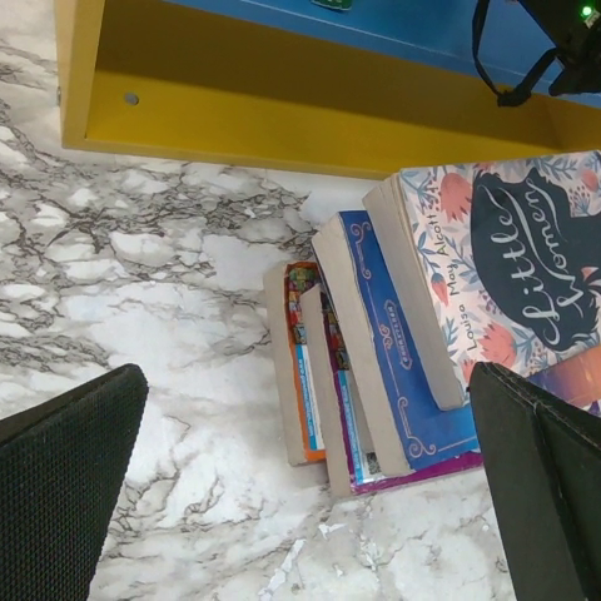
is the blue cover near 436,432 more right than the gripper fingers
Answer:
Yes
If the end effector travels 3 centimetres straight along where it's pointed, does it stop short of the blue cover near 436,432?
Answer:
Yes
